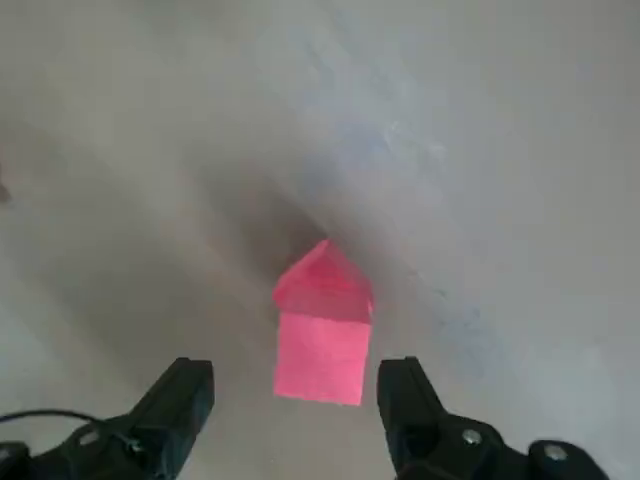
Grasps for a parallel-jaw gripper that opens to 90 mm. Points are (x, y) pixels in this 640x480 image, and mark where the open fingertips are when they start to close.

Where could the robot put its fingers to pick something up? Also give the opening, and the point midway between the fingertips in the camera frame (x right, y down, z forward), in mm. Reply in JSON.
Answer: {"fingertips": [[268, 330], [378, 343]], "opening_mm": 80, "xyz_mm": [0, 67, 278]}

